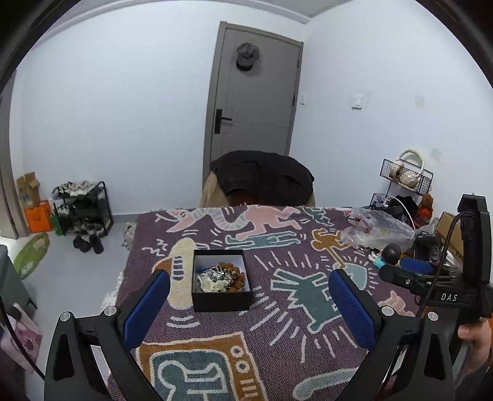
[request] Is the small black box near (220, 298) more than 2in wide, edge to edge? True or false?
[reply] True.
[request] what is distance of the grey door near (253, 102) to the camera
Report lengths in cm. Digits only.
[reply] 157.6
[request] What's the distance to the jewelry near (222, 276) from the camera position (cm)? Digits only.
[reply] 35.3
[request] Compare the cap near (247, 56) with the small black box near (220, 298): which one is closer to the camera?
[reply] small black box
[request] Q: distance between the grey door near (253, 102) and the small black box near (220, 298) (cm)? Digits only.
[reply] 176.0
